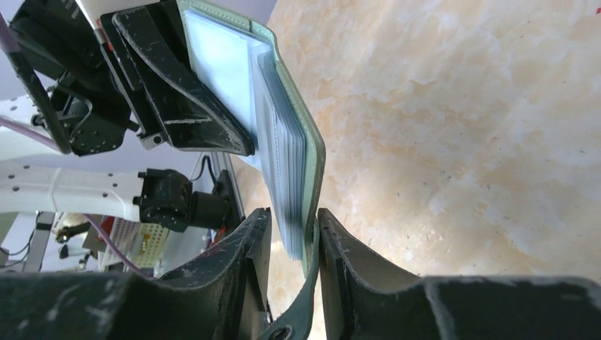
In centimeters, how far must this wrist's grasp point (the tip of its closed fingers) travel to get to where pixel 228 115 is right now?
8.7

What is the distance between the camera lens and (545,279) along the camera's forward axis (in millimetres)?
34

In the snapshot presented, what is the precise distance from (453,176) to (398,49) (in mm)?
142

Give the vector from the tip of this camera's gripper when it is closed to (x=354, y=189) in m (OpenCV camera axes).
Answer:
(0.057, -0.004, 0.151)

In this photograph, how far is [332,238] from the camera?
0.103m

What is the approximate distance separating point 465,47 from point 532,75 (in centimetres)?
5.8

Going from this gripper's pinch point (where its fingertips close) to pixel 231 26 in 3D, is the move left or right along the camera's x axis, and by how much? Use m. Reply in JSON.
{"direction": "left", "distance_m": 0.032}

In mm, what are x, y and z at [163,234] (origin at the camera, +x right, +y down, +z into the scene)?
(-414, 189, 920)

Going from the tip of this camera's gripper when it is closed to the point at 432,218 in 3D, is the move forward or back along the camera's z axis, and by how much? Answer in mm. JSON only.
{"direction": "forward", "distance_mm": 74}

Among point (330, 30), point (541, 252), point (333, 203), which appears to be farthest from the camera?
point (330, 30)

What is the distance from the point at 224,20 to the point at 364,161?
7.20 inches

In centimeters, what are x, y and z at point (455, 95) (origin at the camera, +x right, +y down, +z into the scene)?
(11.6, -5.8, 22.9)

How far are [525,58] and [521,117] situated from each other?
0.040 meters

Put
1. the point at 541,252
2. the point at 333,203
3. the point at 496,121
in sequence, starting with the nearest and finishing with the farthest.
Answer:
the point at 541,252 → the point at 496,121 → the point at 333,203

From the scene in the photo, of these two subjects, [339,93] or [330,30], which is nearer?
[339,93]

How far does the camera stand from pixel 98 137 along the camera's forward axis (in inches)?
12.25

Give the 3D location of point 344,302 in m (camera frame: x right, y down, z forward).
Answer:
(0.010, 0.030, 0.069)

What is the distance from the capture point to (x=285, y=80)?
0.130 meters

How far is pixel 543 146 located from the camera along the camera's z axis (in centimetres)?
17.4

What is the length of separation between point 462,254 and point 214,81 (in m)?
0.196

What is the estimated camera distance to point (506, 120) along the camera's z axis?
7.66 inches

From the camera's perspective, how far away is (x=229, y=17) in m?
0.163

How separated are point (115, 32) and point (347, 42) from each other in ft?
0.824

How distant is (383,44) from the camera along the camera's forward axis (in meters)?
0.310

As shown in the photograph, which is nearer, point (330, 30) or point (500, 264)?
point (500, 264)

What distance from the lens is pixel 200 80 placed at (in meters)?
0.208
